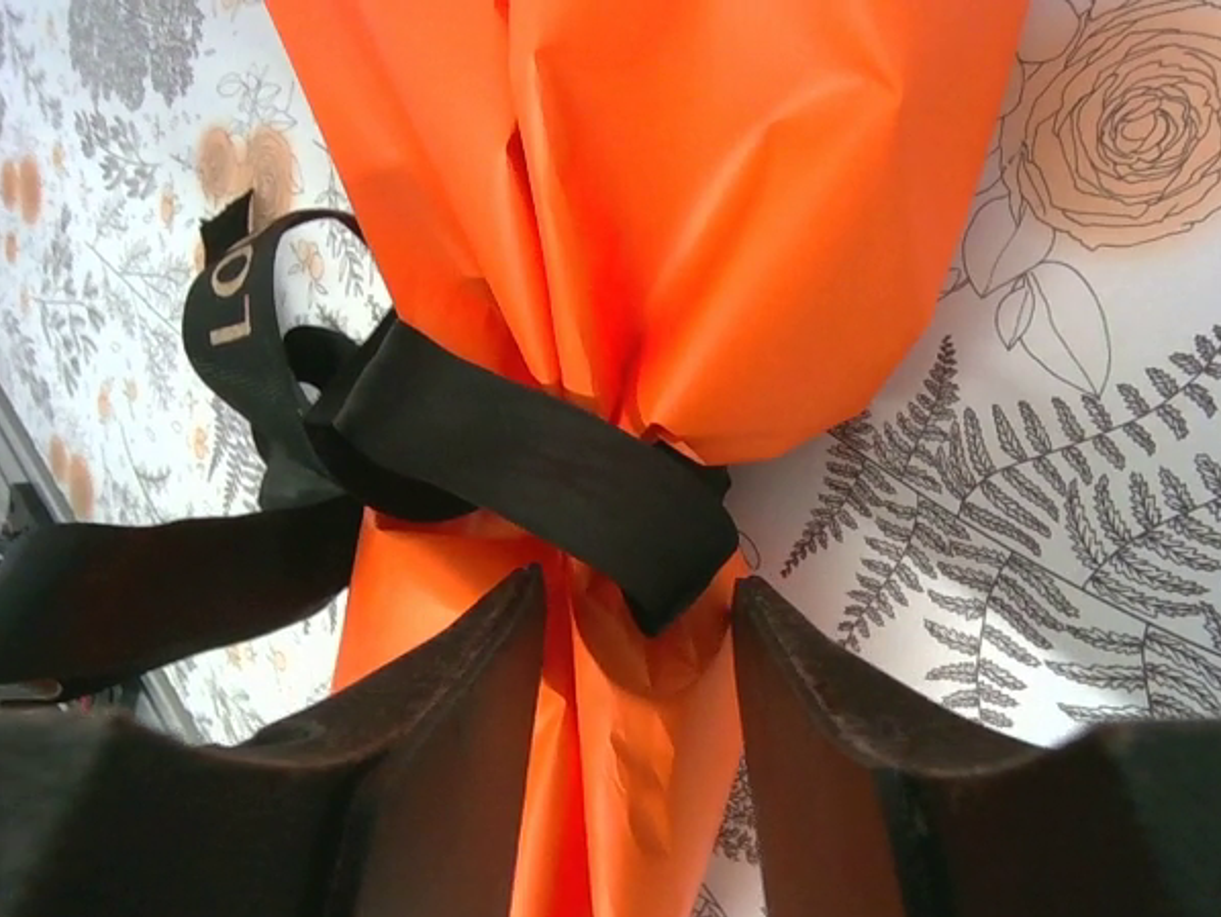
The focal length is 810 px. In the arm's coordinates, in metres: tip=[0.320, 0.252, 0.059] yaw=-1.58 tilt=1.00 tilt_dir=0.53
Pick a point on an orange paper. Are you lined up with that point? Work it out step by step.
Orange paper: pixel (678, 215)
Where the gripper would land if lowered straight down: (635, 590)
Gap right in the image ≈ 0.015 m
Gap up in the image ≈ 0.063 m
Image right, in the arm's axes = (cos(yaw), sin(yaw)) = (cos(-1.58), sin(-1.58)) = (-0.009, -1.000)
Image up, in the arm's axes = (-sin(yaw), cos(yaw)) = (1.000, -0.009)
Move = gap right × image right + gap up × image up = 0.015 × (-0.009, -1.000) + 0.063 × (1.000, -0.009) = (0.063, -0.016) m
New position = tip + move = (0.320, 0.252) + (0.063, -0.016) = (0.383, 0.236) m
Length of the move = √(0.063² + (-0.016)²) = 0.065 m
Lined up (within 0.02 m)? 0.065 ≥ 0.02, so no
